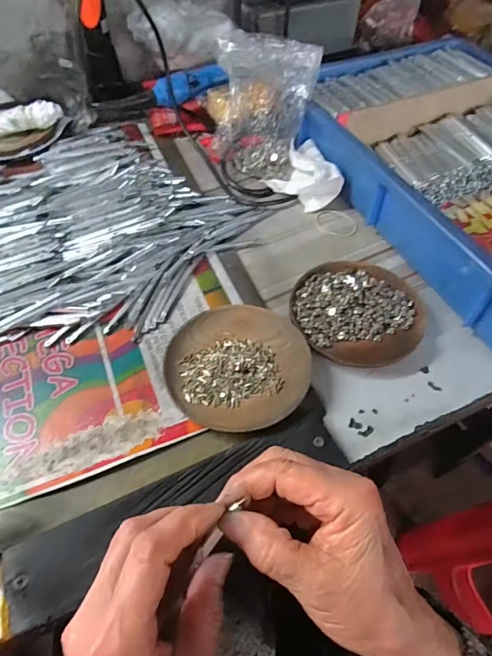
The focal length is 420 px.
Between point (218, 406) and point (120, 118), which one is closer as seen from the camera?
point (218, 406)

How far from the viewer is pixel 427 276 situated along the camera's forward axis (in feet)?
1.316

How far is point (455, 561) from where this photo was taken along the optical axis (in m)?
0.696

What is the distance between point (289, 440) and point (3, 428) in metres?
0.217

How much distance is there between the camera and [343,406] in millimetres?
332

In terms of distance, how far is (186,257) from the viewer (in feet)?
1.348

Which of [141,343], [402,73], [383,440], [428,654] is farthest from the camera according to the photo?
[402,73]

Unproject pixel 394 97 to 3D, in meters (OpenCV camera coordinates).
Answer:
(0.170, -0.264, 0.476)

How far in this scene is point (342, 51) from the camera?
0.643m

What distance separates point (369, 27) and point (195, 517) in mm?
704

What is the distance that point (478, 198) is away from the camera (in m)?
0.481

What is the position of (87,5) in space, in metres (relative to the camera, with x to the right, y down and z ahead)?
(-0.183, -0.373, 0.479)

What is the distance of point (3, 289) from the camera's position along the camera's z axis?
14.69 inches

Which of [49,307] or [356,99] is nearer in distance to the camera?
[49,307]

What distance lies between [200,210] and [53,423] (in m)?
0.258

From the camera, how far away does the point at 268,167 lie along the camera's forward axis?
1.608ft

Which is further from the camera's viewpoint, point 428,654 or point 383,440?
point 383,440

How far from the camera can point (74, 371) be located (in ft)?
1.138

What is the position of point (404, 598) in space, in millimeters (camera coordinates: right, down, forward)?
(76, 130, 199)

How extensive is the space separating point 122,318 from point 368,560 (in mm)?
273

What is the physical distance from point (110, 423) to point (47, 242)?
19.5 centimetres

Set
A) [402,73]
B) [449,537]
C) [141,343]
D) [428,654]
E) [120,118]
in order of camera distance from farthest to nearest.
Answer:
[449,537] > [120,118] > [402,73] > [141,343] > [428,654]

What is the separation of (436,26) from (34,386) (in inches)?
30.21
